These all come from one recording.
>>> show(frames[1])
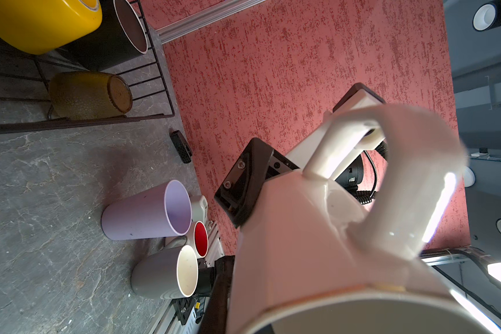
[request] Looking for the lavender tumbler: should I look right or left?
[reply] left
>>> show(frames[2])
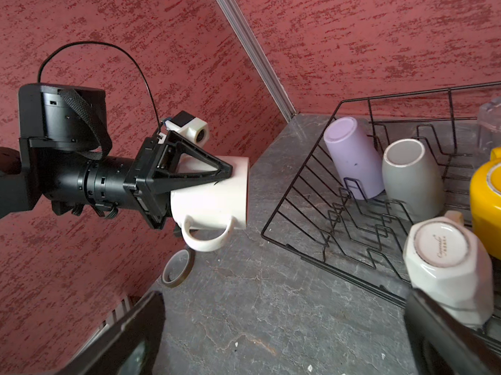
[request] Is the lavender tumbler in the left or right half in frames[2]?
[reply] right
